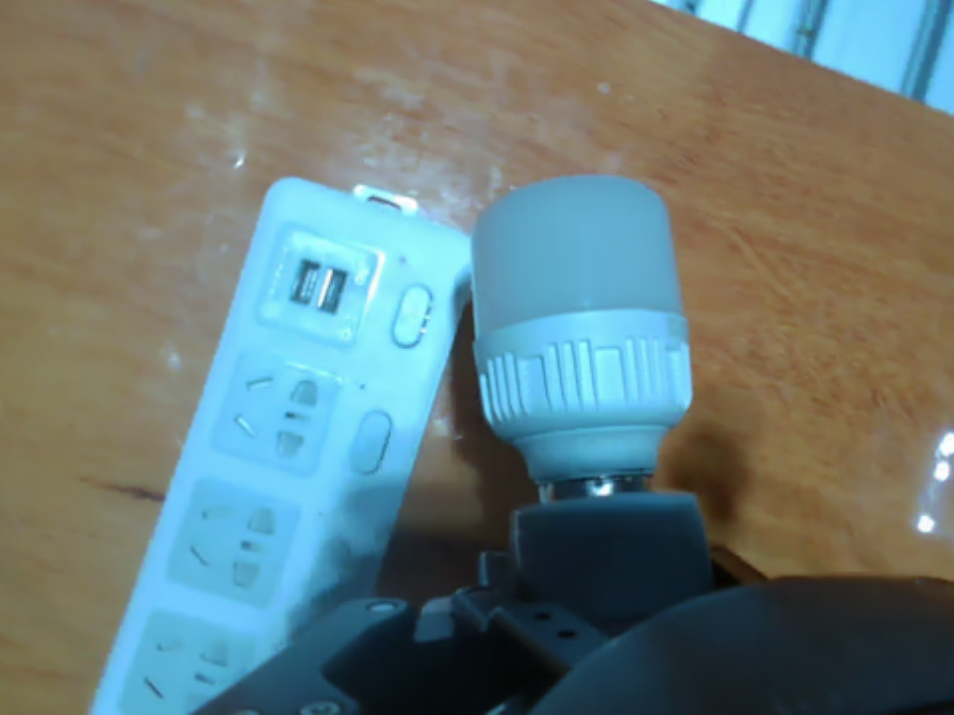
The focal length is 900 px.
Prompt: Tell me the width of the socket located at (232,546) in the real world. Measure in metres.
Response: 0.033 metres.

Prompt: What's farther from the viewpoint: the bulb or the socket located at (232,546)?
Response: The socket.

